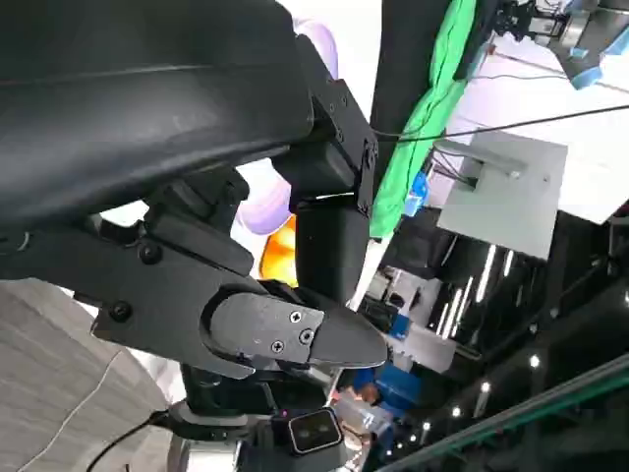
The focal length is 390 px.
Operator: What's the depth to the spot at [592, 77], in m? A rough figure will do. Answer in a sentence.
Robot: In this image, the depth of the spot at [592, 77] is roughly 1.0 m.
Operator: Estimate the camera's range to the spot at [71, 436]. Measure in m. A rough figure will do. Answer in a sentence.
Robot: From the viewpoint of this photo, the spot at [71, 436] is 1.3 m away.
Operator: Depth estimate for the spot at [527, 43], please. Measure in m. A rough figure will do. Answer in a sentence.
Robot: The distance between the camera and the spot at [527, 43] comes out to 1.5 m.
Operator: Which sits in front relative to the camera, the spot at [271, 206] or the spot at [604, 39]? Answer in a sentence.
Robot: The nearer to the camera, of the spot at [271, 206] and the spot at [604, 39], is the spot at [271, 206].
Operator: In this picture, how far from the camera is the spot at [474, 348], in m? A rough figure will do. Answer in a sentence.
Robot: In camera coordinates, the spot at [474, 348] has a depth of 4.6 m.
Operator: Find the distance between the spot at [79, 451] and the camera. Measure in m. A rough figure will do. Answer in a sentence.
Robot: The depth at the spot at [79, 451] is 1.4 m.
